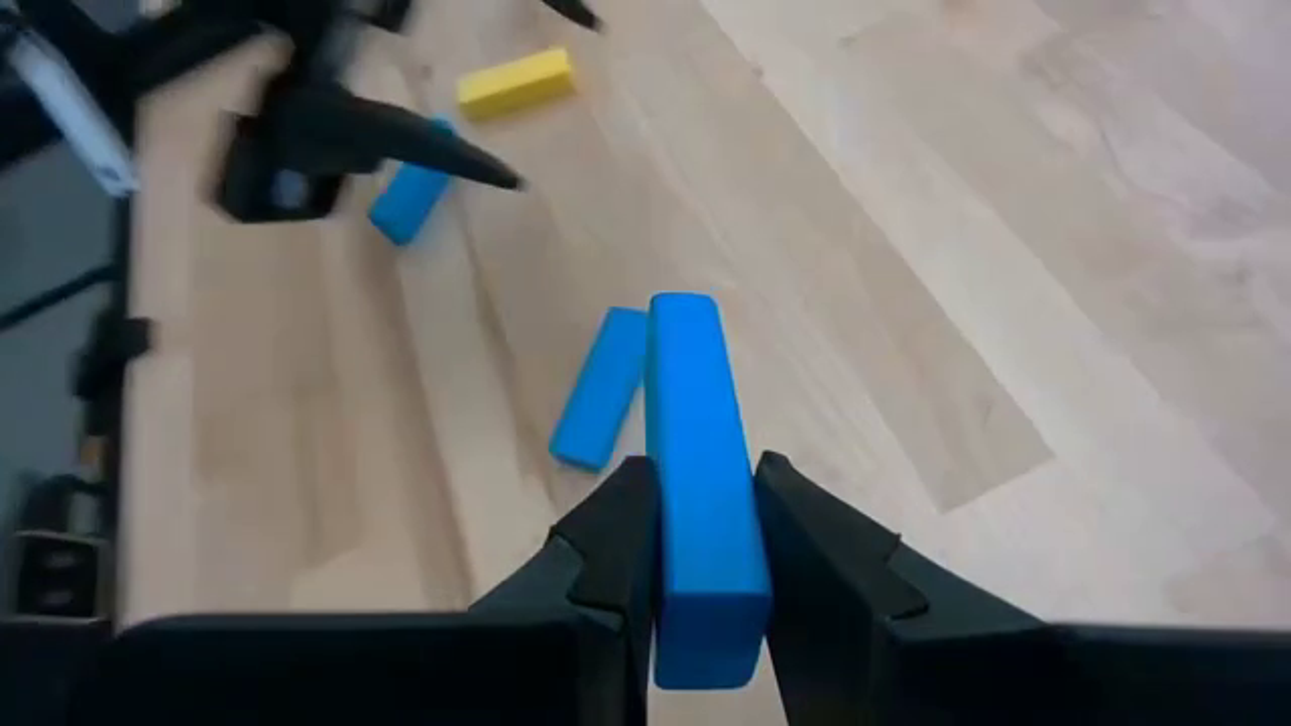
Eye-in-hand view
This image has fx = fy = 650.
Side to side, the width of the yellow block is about 2.9 centimetres.
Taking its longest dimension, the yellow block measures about 7.6 centimetres.
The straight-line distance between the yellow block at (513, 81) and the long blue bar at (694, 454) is 36.6 centimetres.
